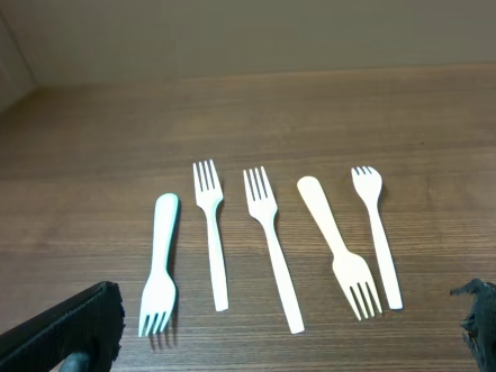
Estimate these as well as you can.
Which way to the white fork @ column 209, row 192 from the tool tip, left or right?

left

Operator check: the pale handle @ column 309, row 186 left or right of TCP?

right

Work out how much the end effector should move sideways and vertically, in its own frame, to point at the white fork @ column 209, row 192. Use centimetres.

left: 9.2cm and down: 11.3cm

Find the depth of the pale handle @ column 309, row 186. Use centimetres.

roughly 37.0cm

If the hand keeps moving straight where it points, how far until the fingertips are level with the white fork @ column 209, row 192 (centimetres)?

roughly 25.6cm

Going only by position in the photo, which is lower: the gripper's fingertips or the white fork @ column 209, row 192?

the gripper's fingertips

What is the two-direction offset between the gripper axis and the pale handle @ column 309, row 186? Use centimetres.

right: 1.1cm and down: 10.5cm

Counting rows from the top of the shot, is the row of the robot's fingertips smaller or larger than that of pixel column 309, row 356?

smaller

